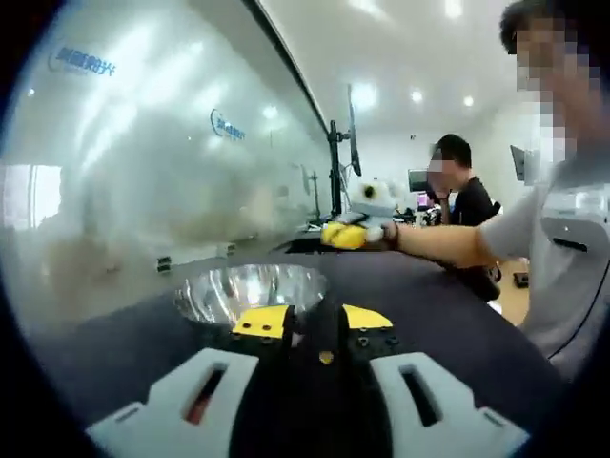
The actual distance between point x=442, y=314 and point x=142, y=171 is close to 721 millimeters.
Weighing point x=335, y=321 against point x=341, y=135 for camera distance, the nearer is point x=335, y=321.
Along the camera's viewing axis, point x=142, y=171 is 367 millimeters out.
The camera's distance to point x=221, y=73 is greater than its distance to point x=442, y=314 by 355 millimeters.
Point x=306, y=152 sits 2046 millimeters from the camera.
